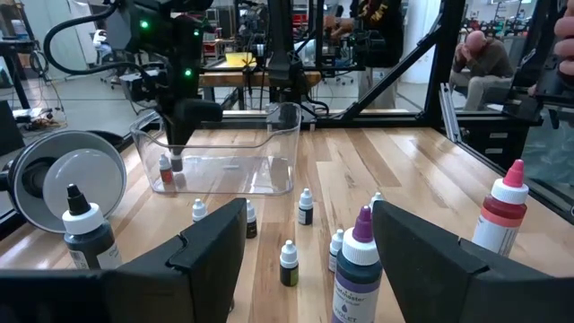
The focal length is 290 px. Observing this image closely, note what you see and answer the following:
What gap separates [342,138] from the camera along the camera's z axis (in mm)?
683

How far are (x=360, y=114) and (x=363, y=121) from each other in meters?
0.043

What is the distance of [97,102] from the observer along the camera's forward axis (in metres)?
3.755

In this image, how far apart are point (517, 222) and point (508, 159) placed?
2.558 feet

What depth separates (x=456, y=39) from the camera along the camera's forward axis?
2.292ft

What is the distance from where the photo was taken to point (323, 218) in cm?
39.2

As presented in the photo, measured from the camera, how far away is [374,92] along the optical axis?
0.757m

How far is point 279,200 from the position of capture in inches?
17.08

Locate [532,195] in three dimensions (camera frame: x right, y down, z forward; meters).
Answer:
(0.373, 0.047, 0.441)

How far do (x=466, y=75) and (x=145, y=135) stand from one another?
341.2cm

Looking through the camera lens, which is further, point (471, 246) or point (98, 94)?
point (98, 94)

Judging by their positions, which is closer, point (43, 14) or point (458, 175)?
point (458, 175)

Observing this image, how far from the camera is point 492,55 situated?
2811 mm

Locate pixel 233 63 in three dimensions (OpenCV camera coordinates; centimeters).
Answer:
(-45.1, -82.2, 235.8)

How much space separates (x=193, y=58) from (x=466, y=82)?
3326 mm

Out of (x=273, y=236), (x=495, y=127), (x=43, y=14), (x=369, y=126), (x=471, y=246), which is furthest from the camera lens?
(x=43, y=14)

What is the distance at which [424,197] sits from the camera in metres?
0.436
